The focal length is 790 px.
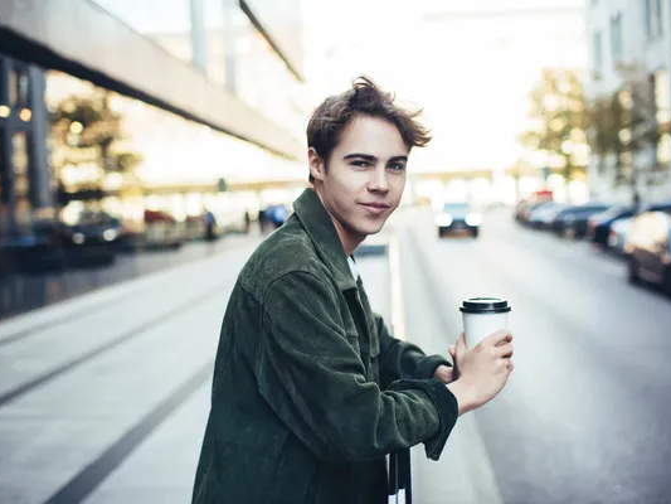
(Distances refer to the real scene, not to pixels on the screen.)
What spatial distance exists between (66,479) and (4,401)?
2439mm

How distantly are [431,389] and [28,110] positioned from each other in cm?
2956

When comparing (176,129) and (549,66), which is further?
(549,66)

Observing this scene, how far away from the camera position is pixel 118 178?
33.3m

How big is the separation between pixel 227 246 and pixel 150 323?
23274 millimetres

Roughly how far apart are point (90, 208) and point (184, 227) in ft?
21.7

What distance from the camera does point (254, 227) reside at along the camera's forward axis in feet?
195

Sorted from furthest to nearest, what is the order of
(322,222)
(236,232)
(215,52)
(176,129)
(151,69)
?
(236,232), (176,129), (215,52), (151,69), (322,222)

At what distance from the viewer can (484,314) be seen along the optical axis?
69.1 inches

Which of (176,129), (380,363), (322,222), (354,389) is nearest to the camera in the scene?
(354,389)

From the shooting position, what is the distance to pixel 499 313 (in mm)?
1763

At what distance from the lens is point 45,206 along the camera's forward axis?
995 inches

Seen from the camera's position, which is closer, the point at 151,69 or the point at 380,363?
the point at 380,363

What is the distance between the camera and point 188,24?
16.8 m

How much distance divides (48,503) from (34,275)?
56.0 ft

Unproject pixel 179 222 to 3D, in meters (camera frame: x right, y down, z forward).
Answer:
(-6.64, -1.26, 33.74)

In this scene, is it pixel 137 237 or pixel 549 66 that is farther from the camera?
pixel 549 66

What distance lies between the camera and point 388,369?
2.18m

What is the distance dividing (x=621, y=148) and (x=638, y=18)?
7.08m

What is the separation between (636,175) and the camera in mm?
33602

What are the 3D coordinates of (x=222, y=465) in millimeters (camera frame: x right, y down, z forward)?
(-230, 434, 1611)

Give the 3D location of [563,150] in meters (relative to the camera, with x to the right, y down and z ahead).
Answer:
(14.84, -6.60, 51.26)

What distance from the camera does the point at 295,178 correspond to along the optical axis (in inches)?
2887
